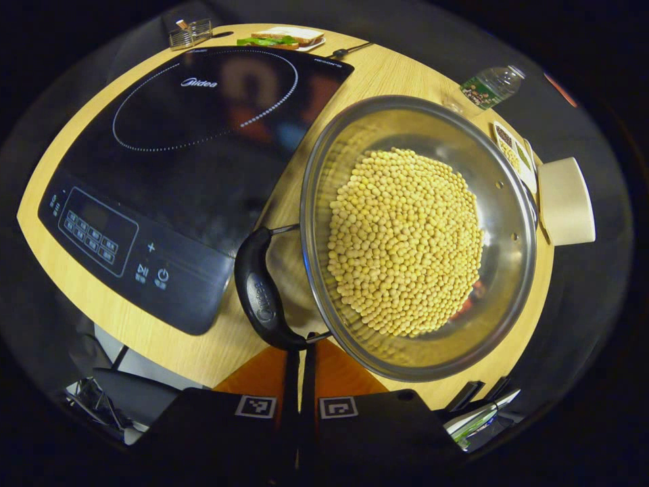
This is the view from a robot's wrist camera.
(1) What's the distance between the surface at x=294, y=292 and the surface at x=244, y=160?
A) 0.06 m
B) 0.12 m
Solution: B
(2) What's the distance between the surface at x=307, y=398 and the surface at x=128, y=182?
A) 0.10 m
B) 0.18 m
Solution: B
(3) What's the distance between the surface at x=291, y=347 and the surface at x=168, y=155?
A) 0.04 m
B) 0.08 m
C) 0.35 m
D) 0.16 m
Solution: D
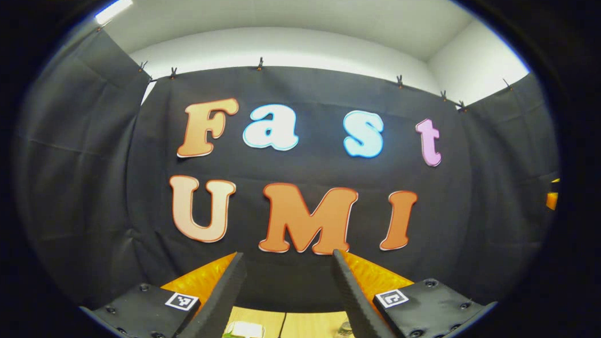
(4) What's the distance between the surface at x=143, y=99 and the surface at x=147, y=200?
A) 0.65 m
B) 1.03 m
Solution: A
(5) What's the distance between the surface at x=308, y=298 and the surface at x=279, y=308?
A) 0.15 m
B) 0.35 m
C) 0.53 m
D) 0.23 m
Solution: A
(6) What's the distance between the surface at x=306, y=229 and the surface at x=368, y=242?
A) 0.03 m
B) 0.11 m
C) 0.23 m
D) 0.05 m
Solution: C
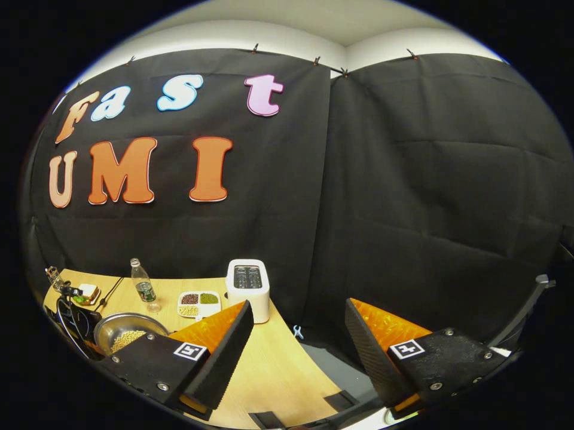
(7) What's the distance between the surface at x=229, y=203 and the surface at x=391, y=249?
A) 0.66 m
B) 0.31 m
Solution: A
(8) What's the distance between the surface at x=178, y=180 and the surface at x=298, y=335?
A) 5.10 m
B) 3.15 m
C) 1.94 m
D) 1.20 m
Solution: D
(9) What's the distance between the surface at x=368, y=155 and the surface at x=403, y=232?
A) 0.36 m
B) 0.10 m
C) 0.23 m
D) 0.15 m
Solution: A
